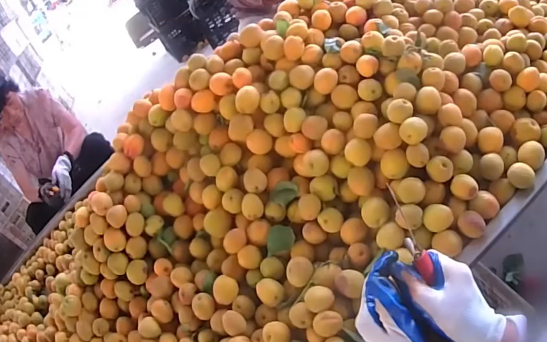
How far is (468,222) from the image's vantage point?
1.747 ft

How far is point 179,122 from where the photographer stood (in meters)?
0.76

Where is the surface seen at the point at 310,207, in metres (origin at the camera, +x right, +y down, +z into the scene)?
(0.059, 0.058, 0.646)

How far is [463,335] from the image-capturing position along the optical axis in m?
0.36

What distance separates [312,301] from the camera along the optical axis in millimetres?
561

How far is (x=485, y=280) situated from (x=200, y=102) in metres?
0.64

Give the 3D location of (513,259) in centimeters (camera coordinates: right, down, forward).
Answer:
(59.9, 24.6, 87.9)

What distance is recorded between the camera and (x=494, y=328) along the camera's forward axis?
1.139 ft

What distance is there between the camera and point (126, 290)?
0.75m

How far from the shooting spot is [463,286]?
1.229 ft

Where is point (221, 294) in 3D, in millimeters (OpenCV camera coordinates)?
(-97, 203, 646)

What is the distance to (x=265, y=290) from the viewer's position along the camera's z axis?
2.029 ft

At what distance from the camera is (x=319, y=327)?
545mm
